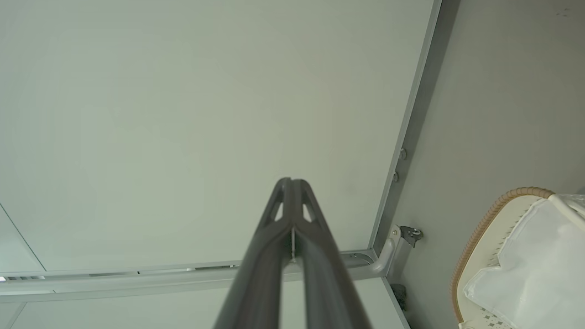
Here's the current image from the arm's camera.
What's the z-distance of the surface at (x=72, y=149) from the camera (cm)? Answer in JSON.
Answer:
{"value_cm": 66.8}
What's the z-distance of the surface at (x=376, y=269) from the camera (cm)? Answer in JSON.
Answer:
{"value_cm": 89.6}
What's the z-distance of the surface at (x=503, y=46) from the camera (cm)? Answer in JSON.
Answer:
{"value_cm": 53.1}
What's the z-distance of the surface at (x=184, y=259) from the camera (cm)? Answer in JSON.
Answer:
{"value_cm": 93.3}
